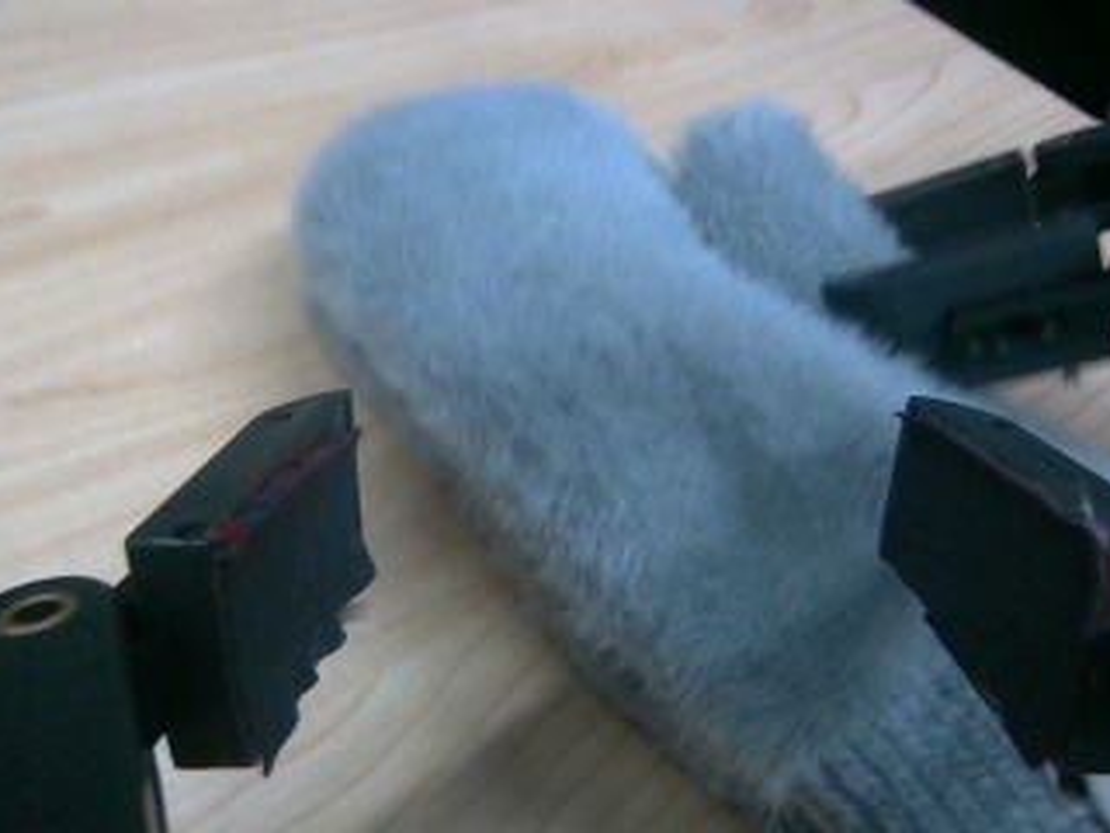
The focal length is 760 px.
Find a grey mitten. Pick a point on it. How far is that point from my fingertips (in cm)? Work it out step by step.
Where the fingertips would meet: at (619, 467), depth ≈ 11.4 cm
Grey mitten: at (643, 407), depth ≈ 13.1 cm
Ahead = object depth - fingertip depth = 13.1 - 11.4 = 1.7 cm
Right of the fingertips ≈ 0.6 cm
Down from the fingertips ≈ -0.9 cm
Distance = sqrt(ahead^2 + right^2 + down^2) = sqrt(1.7^2 + 0.6^2 + (-0.9)^2) = 2.0 cm
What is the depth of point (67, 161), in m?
0.206
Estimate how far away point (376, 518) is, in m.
0.161
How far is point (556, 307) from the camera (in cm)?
13.6
